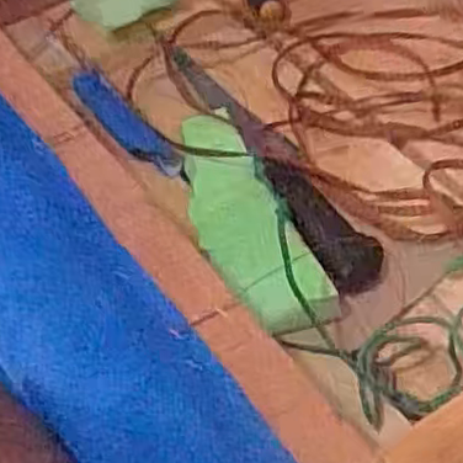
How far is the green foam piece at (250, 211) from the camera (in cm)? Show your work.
Opposite edges: (181, 122), (309, 326)
Actual span ≈ 17.6 cm
Span in pixels = √((309 - 181)² + (326 - 122)²) = 241 px
Focal length ≈ 820 px
Depth = focal length × actual span / span in pixels = 820 × 17.6 / 241 = 59.9 cm
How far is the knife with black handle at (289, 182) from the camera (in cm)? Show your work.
Opposite edges: (177, 47), (358, 295)
Actual span ≈ 24.8 cm
Span in pixels = √((358 - 177)² + (295 - 47)²) = 307 px
Depth = focal length × actual span / span in pixels = 820 × 24.8 / 307 = 66.2 cm
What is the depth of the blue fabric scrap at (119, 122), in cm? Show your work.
Opposite edges: (74, 73), (179, 176)
Actual span ≈ 12.4 cm
Span in pixels = √((179 - 74)² + (176 - 73)²) = 147 px
Depth = focal length × actual span / span in pixels = 820 × 12.4 / 147 = 69.2 cm
